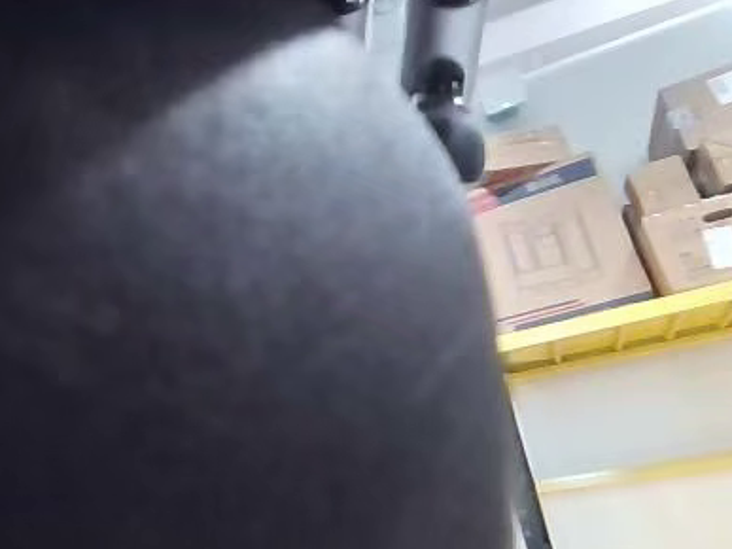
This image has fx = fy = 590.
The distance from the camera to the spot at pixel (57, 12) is 2 inches.
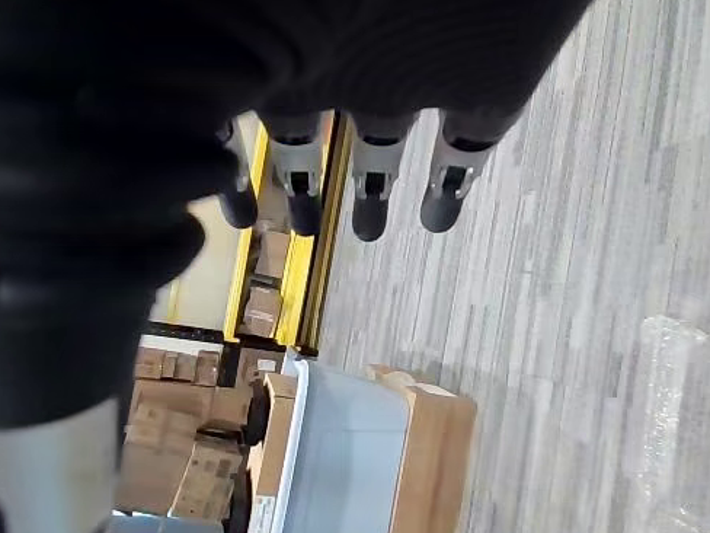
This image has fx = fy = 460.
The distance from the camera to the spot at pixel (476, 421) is 45 inches.
